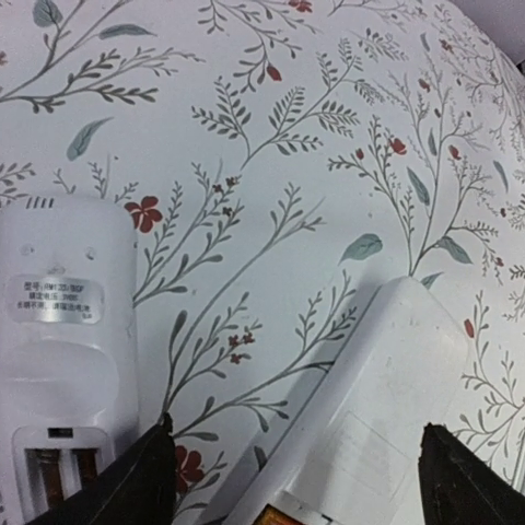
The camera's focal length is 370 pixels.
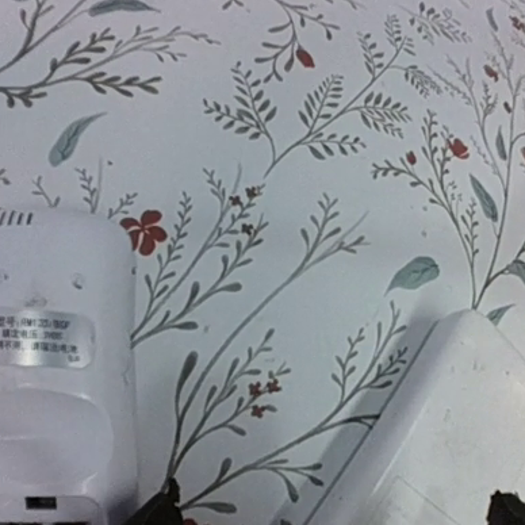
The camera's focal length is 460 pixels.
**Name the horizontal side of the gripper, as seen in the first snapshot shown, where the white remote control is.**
left

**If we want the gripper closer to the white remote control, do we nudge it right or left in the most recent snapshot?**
left

